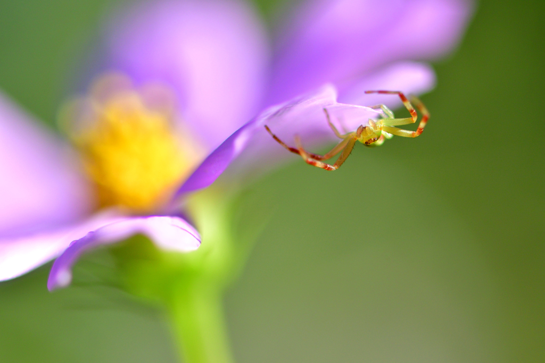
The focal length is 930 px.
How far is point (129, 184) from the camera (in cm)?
10.1
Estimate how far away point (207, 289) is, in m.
0.089
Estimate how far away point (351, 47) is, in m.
0.093
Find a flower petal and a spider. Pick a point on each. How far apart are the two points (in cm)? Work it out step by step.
Flower petal: at (281, 124), depth ~ 7.4 cm
Spider: at (364, 132), depth ~ 9.3 cm
Offset across the image ~ 0.8 cm
Depth offset = 9.3 - 7.4 = 1.9 cm
Straight-line distance = sqrt(offset across the image**2 + depth offset**2) = sqrt(0.8**2 + 1.9**2) = 2.1 cm
